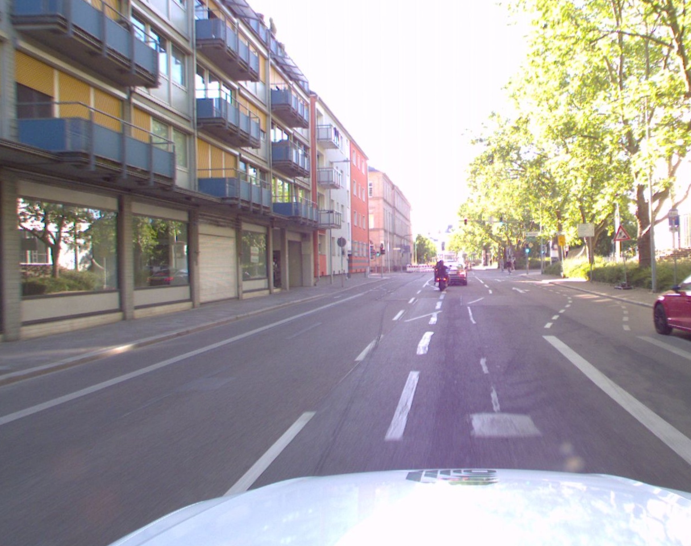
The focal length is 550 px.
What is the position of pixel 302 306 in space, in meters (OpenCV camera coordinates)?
(-1.43, 1.26, 21.92)

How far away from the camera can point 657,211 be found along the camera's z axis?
2021 cm

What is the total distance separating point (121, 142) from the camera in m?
13.6

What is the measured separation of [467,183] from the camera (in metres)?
46.4

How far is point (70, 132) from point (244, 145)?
1167 cm

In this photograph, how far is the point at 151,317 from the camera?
1751 centimetres

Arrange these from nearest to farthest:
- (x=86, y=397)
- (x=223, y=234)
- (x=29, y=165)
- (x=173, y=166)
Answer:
1. (x=86, y=397)
2. (x=29, y=165)
3. (x=173, y=166)
4. (x=223, y=234)

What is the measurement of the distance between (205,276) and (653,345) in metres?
16.1

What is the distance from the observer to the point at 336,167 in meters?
43.3

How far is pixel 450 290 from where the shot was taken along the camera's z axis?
27.8 meters

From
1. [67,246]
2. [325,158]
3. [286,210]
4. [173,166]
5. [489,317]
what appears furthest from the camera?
[325,158]

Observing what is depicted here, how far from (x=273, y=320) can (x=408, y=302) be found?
5.91 metres

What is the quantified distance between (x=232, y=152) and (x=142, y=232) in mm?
4971

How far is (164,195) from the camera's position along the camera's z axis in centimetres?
1766

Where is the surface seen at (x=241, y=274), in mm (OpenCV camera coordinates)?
(-4105, 35, 24442)

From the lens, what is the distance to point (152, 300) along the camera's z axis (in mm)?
17801

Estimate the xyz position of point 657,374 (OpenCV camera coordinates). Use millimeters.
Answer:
(4091, 1319, 6628)

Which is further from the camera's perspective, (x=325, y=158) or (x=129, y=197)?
(x=325, y=158)

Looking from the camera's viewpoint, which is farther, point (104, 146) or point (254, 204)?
point (254, 204)

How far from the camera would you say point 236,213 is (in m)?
23.7

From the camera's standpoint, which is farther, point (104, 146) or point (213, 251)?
point (213, 251)

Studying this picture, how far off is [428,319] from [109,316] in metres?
8.33

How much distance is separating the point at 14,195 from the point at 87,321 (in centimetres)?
358
